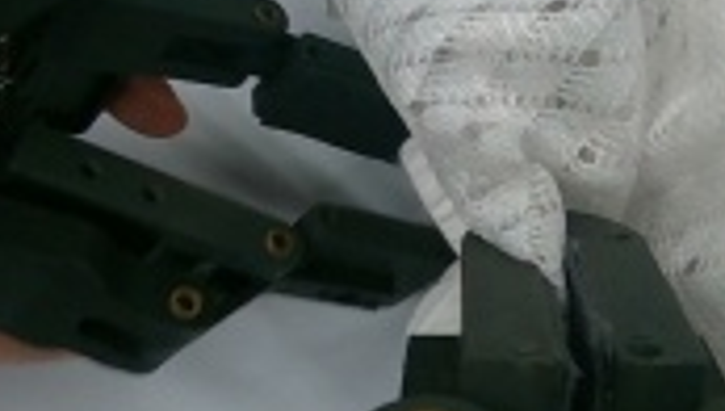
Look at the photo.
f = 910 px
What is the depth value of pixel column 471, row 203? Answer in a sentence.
Relative to the camera, pixel column 471, row 203 sits at a depth of 11.5 cm.
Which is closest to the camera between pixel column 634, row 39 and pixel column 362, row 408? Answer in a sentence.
Of pixel column 634, row 39 and pixel column 362, row 408, the one in front from the camera's view is pixel column 634, row 39.
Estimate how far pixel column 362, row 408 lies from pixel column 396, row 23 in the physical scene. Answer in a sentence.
The distance of pixel column 396, row 23 from pixel column 362, row 408 is about 9.7 cm.
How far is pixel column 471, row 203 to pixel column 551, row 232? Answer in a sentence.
The real-world distance between pixel column 471, row 203 and pixel column 551, row 232 is approximately 1.2 cm.
